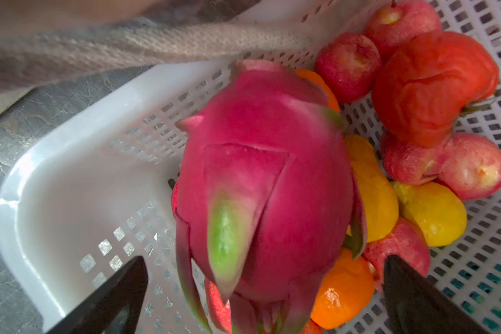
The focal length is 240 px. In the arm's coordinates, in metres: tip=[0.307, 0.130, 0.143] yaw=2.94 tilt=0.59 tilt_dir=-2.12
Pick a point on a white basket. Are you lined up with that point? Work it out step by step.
White basket: pixel (84, 211)
Spot straight below the gripper: (258, 272)
Gap right in the image ≈ -0.082 m
Gap up in the image ≈ 0.015 m
Image right, in the arm's axes = (cos(yaw), sin(yaw)) = (cos(2.94), sin(2.94)) = (-0.980, 0.200)
Image up, in the arm's axes = (-sin(yaw), cos(yaw)) = (-0.200, -0.980)
Move = gap right · image right + gap up · image up = -0.082 · (-0.980, 0.200) + 0.015 · (-0.200, -0.980) = (0.077, -0.031) m
Goal = tip + move = (0.307, 0.130) + (0.077, -0.031) = (0.384, 0.099) m
Length of the move = √(0.077² + (-0.031)²) = 0.083 m
Lined up (within 0.02 m)? 0.083 ≥ 0.02, so no
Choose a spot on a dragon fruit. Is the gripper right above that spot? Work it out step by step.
Dragon fruit: pixel (268, 199)
Spot straight below the gripper: (258, 272)
Gap right in the image ≈ 0.000 m
Gap up in the image ≈ 0.029 m
Image right, in the arm's axes = (cos(yaw), sin(yaw)) = (cos(2.94), sin(2.94)) = (-0.980, 0.200)
Image up, in the arm's axes = (-sin(yaw), cos(yaw)) = (-0.200, -0.980)
Move = gap right · image right + gap up · image up = 0.000 · (-0.980, 0.200) + 0.029 · (-0.200, -0.980) = (-0.006, -0.028) m
Goal = tip + move = (0.307, 0.130) + (-0.006, -0.028) = (0.301, 0.102) m
Length of the move = √((-0.006)² + (-0.028)²) = 0.029 m
Lined up (within 0.02 m)? 0.029 ≥ 0.02, so no
